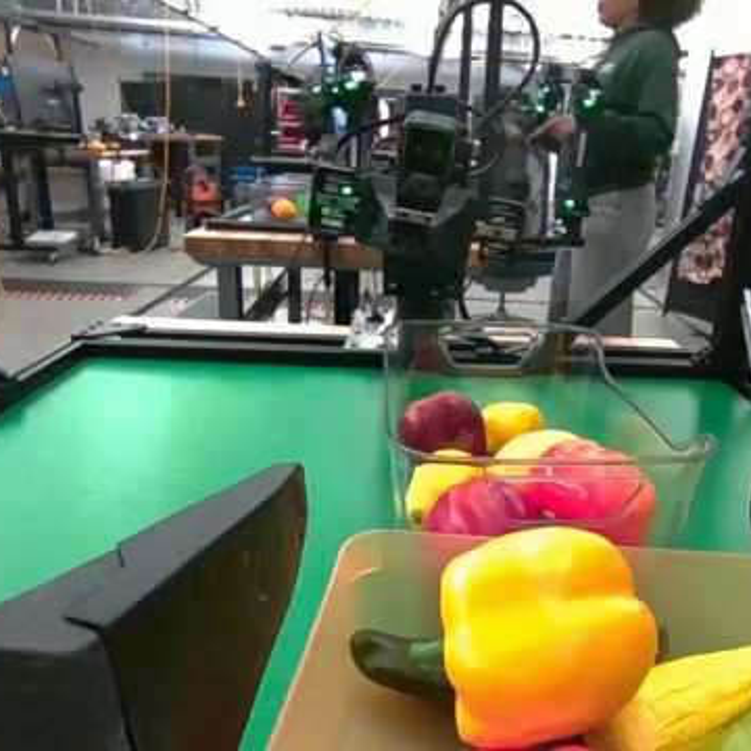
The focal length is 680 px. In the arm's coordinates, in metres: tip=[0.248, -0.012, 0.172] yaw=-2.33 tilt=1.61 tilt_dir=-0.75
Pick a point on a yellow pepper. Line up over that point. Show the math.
Yellow pepper: at (547, 622)
Going straight down, the gripper lands: below the picture
Offset right in the picture: about 0.019 m
Offset up in the picture: about 0.103 m
Picture right, in the arm's axes = (cos(yaw), sin(yaw)) = (cos(-2.33), sin(-2.33)) = (-0.688, -0.725)
Picture up, in the arm's axes = (-sin(yaw), cos(yaw)) = (0.725, -0.688)
Move = offset right * picture right + offset up * picture up = 0.019 * (-0.688, -0.725) + 0.103 * (0.725, -0.688) = (0.062, -0.085) m
Target = tip + move = (0.248, -0.012) + (0.062, -0.085) = (0.310, -0.097) m
Length of the move = sqrt(0.062^2 + (-0.085)^2) = 0.105 m
Lined up to begin with (within 0.02 m)? 0.105 >= 0.02, so no
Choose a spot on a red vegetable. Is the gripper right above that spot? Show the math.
Red vegetable: at (478, 510)
Going straight down, the gripper lands: below the picture
Offset right in the picture: about -0.005 m
Offset up in the picture: about 0.230 m
Picture right, in the arm's axes = (cos(yaw), sin(yaw)) = (cos(-2.33), sin(-2.33)) = (-0.688, -0.725)
Picture up, in the arm's axes = (-sin(yaw), cos(yaw)) = (0.725, -0.688)
Move = offset right * picture right + offset up * picture up = -0.005 * (-0.688, -0.725) + 0.230 * (0.725, -0.688) = (0.170, -0.155) m
Target = tip + move = (0.248, -0.012) + (0.170, -0.155) = (0.418, -0.167) m
Length of the move = sqrt(0.170^2 + (-0.155)^2) = 0.230 m
Lined up (within 0.02 m)? 0.230 >= 0.02, so no
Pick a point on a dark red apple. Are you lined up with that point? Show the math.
Dark red apple: at (441, 424)
Going straight down, the gripper lands: below the picture
Offset right in the picture: about -0.032 m
Offset up in the picture: about 0.346 m
Picture right, in the arm's axes = (cos(yaw), sin(yaw)) = (cos(-2.33), sin(-2.33)) = (-0.688, -0.725)
Picture up, in the arm's axes = (-sin(yaw), cos(yaw)) = (0.725, -0.688)
Move = offset right * picture right + offset up * picture up = -0.032 * (-0.688, -0.725) + 0.346 * (0.725, -0.688) = (0.273, -0.215) m
Target = tip + move = (0.248, -0.012) + (0.273, -0.215) = (0.521, -0.227) m
Length of the move = sqrt(0.273^2 + (-0.215)^2) = 0.347 m
Lined up (within 0.02 m)? 0.347 >= 0.02, so no
